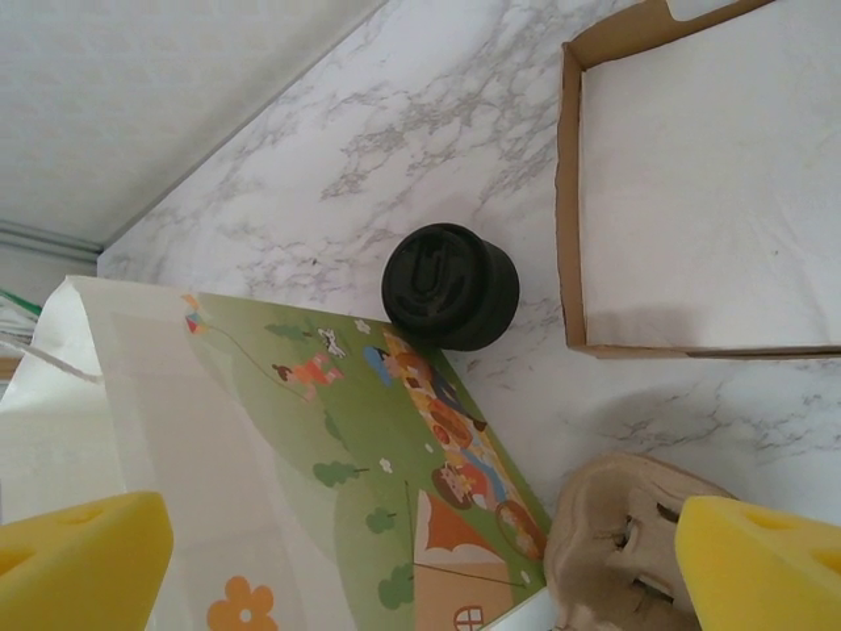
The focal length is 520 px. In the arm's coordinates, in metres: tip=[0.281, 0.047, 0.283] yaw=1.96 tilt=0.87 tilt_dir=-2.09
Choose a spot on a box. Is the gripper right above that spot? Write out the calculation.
Box: pixel (644, 26)
Spot straight below the gripper: (676, 466)
Error right in the picture ≈ 0.006 m, ignoring height (the point only appears left of the landing spot because of the viewpoint)
Error up in the picture ≈ 0.266 m
Picture right, in the arm's axes = (cos(yaw), sin(yaw)) = (cos(1.96), sin(1.96)) = (-0.379, 0.925)
Picture up, in the arm's axes = (-sin(yaw), cos(yaw)) = (-0.925, -0.379)
Move = error right * picture right + error up * picture up = 0.006 * (-0.379, 0.925) + 0.266 * (-0.925, -0.379) = (-0.248, -0.095) m
Target = tip + move = (0.281, 0.047) + (-0.248, -0.095) = (0.033, -0.048) m
Length of the move = sqrt((-0.248)^2 + (-0.095)^2) = 0.266 m
Lined up (within 0.02 m)? 0.266 >= 0.02, so no
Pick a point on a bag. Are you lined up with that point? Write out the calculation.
Bag: pixel (343, 492)
Spot straight below the gripper: (676, 466)
Error right in the picture ≈ -0.118 m
Error up in the picture ≈ -0.011 m
Picture right, in the arm's axes = (cos(yaw), sin(yaw)) = (cos(1.96), sin(1.96)) = (-0.379, 0.925)
Picture up, in the arm's axes = (-sin(yaw), cos(yaw)) = (-0.925, -0.379)
Move = error right * picture right + error up * picture up = -0.118 * (-0.379, 0.925) + (-0.011) * (-0.925, -0.379) = (0.055, -0.105) m
Target = tip + move = (0.281, 0.047) + (0.055, -0.105) = (0.336, -0.058) m
Length of the move = sqrt(0.055^2 + (-0.105)^2) = 0.119 m
Lined up (within 0.02 m)? 0.119 >= 0.02, so no
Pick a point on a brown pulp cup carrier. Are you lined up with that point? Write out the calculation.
Brown pulp cup carrier: pixel (614, 579)
Spot straight below the gripper: (676, 466)
Error right in the picture ≈ -0.046 m
Error up in the picture ≈ -0.068 m
Picture right, in the arm's axes = (cos(yaw), sin(yaw)) = (cos(1.96), sin(1.96)) = (-0.379, 0.925)
Picture up, in the arm's axes = (-sin(yaw), cos(yaw)) = (-0.925, -0.379)
Move = error right * picture right + error up * picture up = -0.046 * (-0.379, 0.925) + (-0.068) * (-0.925, -0.379) = (0.080, -0.017) m
Target = tip + move = (0.281, 0.047) + (0.080, -0.017) = (0.361, 0.030) m
Length of the move = sqrt(0.080^2 + (-0.017)^2) = 0.082 m
Lined up (within 0.02 m)? 0.082 >= 0.02, so no
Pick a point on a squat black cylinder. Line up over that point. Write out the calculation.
Squat black cylinder: pixel (451, 285)
Spot straight below the gripper: (676, 466)
Error right in the picture ≈ -0.129 m
Error up in the picture ≈ 0.115 m
Picture right, in the arm's axes = (cos(yaw), sin(yaw)) = (cos(1.96), sin(1.96)) = (-0.379, 0.925)
Picture up, in the arm's axes = (-sin(yaw), cos(yaw)) = (-0.925, -0.379)
Move = error right * picture right + error up * picture up = -0.129 * (-0.379, 0.925) + 0.115 * (-0.925, -0.379) = (-0.057, -0.163) m
Target = tip + move = (0.281, 0.047) + (-0.057, -0.163) = (0.224, -0.116) m
Length of the move = sqrt((-0.057)^2 + (-0.163)^2) = 0.173 m
Lined up to begin with (within 0.02 m)? 0.173 >= 0.02, so no
